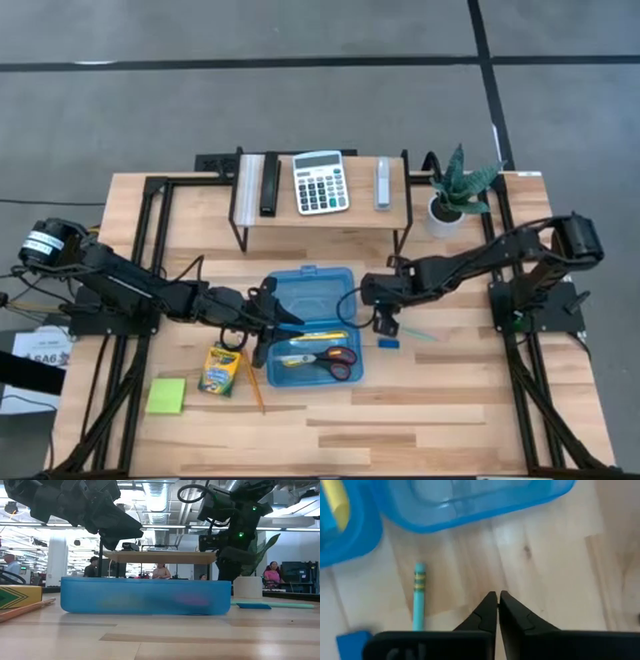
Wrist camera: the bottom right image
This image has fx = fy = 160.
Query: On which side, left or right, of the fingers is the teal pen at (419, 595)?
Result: Left.
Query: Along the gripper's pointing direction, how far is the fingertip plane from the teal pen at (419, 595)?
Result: 0.8 centimetres.
